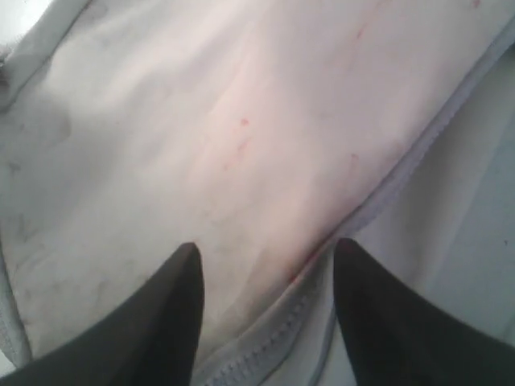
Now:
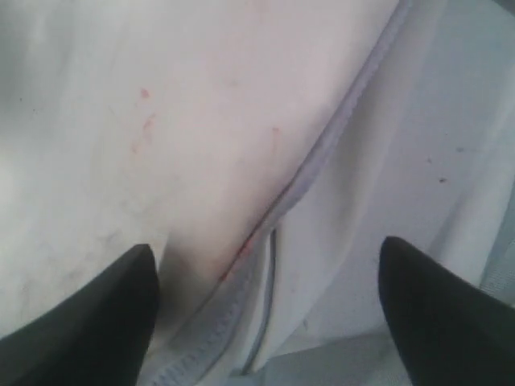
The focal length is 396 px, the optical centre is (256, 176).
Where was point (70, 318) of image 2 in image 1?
on the gripper
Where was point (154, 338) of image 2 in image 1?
[218, 337]
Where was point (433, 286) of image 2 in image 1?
on the gripper
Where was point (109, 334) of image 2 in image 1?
on the gripper
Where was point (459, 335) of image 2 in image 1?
on the gripper
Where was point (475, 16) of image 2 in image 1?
out of view
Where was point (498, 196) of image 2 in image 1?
out of view
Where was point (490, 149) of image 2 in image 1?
out of view
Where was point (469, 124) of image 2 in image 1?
out of view
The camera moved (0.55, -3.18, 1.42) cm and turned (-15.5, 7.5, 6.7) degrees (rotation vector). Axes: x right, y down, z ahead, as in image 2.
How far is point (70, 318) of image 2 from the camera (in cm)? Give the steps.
Match in image 1: it moves with the camera, so can't triangulate
Depth ≈ 8.1 cm
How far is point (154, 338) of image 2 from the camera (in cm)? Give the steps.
Match in image 1: (218, 337)
Lens distortion: small
Without the rotation = (218, 337) rotated by (15.5, -7.5, -6.7) degrees = (181, 230)
Parallax in y = 230 − 338 = -108 px
Pixels from centre = 230 − 176 = 54 px
Depth = (focal length × move down − pixels from centre × move ahead) / parallax = (396 × (-3.18) − 54 × 1.42) / (-108) = (-1259.28 − 76.68) / (-108) = -1335.96 / (-108) = 12.4 cm
